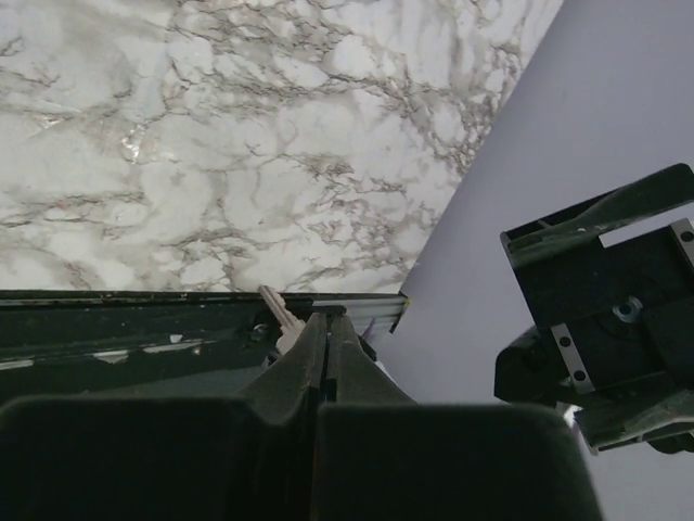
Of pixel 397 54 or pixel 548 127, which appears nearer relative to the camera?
pixel 397 54

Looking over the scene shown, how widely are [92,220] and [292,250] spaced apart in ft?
0.873

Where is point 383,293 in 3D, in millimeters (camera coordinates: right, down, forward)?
(68, 56, 861)

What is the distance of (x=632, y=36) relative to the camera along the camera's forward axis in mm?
686

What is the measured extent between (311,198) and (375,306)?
35.3 centimetres

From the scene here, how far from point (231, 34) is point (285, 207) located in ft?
0.718

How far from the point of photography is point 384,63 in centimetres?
53.5

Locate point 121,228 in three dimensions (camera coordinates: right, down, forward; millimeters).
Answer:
(-231, -38, 427)

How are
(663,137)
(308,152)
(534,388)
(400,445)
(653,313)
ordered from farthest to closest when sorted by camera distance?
(663,137)
(308,152)
(534,388)
(653,313)
(400,445)

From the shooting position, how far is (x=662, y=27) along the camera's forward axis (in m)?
0.662

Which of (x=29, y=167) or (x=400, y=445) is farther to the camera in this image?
(x=29, y=167)

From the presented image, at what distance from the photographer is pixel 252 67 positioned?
1.394 ft

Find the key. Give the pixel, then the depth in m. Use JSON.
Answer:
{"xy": [279, 309], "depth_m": 0.640}

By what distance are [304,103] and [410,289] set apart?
21.32 inches

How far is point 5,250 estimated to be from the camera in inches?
14.50

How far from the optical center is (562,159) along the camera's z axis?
0.747 m

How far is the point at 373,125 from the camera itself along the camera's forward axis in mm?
581

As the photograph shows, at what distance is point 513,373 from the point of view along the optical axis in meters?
0.346
